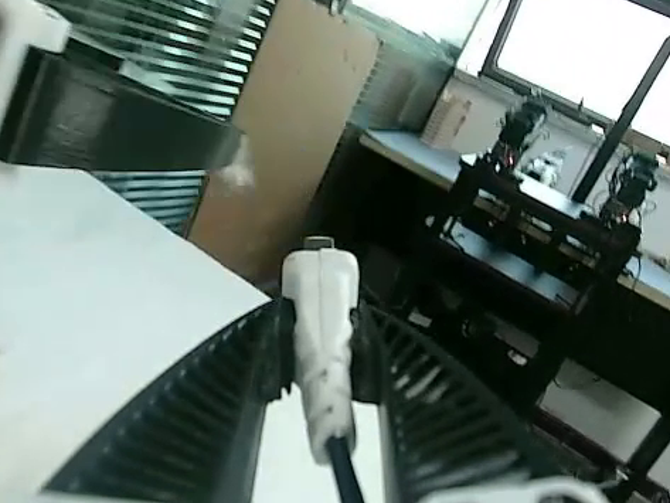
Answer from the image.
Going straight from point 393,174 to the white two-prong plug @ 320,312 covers 1.86m.
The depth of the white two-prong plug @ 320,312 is 0.12m.
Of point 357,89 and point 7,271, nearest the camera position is point 7,271.
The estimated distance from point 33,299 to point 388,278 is 1.63m.
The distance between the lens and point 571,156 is 1.97m.
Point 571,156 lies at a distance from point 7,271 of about 1.83m.
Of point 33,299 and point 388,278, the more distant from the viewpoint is point 388,278.
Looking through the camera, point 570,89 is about 2.12m away.
